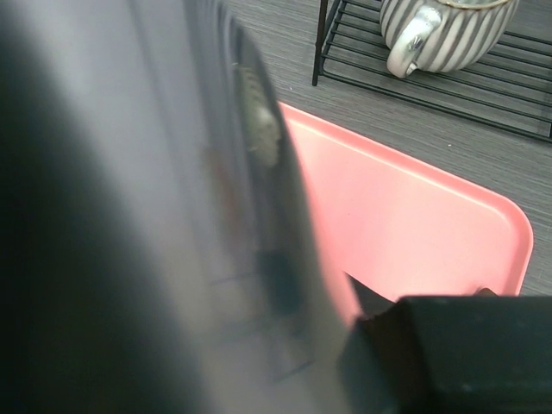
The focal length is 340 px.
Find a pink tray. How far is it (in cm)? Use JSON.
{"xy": [415, 228], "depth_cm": 27.9}
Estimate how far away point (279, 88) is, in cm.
32.3
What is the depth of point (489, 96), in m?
0.311
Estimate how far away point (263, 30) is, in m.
0.343
